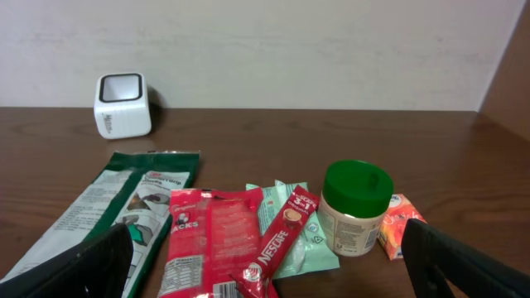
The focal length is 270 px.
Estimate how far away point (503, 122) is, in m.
0.567
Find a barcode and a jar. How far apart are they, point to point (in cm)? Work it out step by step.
Barcode: pixel (373, 235), depth: about 26.9 cm
Jar: pixel (358, 189), depth: about 25.0 cm
Difference across the image: about 5.4 cm
Depth difference = 26.9 - 25.0 = 1.9 cm
Straight-line distance = sqrt(difference across the image^2 + depth difference^2) = sqrt(5.4^2 + 1.9^2) = 5.7 cm
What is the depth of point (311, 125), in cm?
55.0
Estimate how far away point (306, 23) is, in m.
0.525
